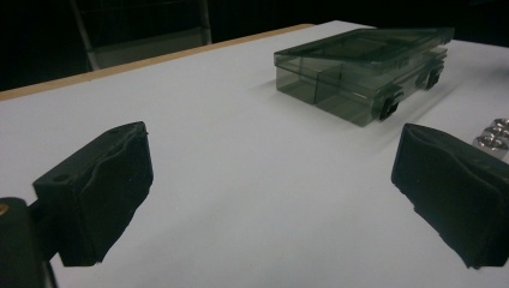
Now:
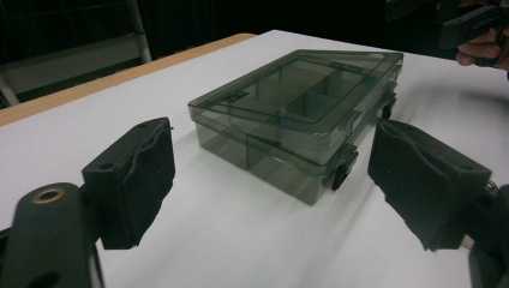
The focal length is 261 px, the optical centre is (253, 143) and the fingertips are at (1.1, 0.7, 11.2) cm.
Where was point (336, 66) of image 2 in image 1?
[393, 42]
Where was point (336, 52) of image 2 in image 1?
[393, 29]
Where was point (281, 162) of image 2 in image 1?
[344, 100]
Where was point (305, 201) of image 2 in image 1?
[358, 124]
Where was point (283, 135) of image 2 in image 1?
[344, 74]
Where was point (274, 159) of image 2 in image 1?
[338, 98]
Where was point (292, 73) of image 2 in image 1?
[352, 45]
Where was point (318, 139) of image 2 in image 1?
[373, 67]
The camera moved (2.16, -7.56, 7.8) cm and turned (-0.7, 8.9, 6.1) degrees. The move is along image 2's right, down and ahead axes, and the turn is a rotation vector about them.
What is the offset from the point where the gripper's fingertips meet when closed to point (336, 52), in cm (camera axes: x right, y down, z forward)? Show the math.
In image 1: (393, 29)
Lens distortion: small
Corrected for the turn = (393, 29) rotated by (0.7, -8.9, -6.1) degrees = (333, 21)
Shift in y = 21 - 52 = -31 px
Pixels from centre = 21 - 143 = -122 px
Depth = (focal length * move down - pixels from centre * move ahead) / shift = (261 * (-7.56) - (-122) * 7.8) / (-31) = (-1973.16 - (-951.6)) / (-31) = -1021.56 / (-31) = 33.0 cm
Right of the camera ~ 10.6 cm
Down from the camera ~ -11.6 cm
From the fingertips = (right, down, depth) - fingertips = (10.6, -11.6, 33.0) - (1.1, 0.7, 11.2) = (9.5, -12.3, 21.8) cm
Between the fingers? no
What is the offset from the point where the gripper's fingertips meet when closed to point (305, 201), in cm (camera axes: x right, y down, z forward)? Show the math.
In image 1: (358, 124)
Lens distortion: small
Corrected for the turn = (358, 124) rotated by (0.7, -8.9, -6.1) degrees = (311, 113)
Shift in y = 113 - 201 = -88 px
Pixels from centre = 113 - 143 = -30 px
Depth = (focal length * move down - pixels from centre * move ahead) / shift = (261 * (-7.56) - (-30) * 7.8) / (-88) = (-1973.16 - (-234)) / (-88) = -1739.16 / (-88) = 19.8 cm
Right of the camera = (x - centre x) * depth / focal length = (305 - 253) * 19.8 / 261 = 3.9 cm
Down from the camera = (y - centre y) * depth / focal length = (201 - 143) * 19.8 / 261 = 4.4 cm
From the fingertips = (right, down, depth) - fingertips = (3.9, 4.4, 19.8) - (1.1, 0.7, 11.2) = (2.8, 3.7, 8.6) cm
Between the fingers? no
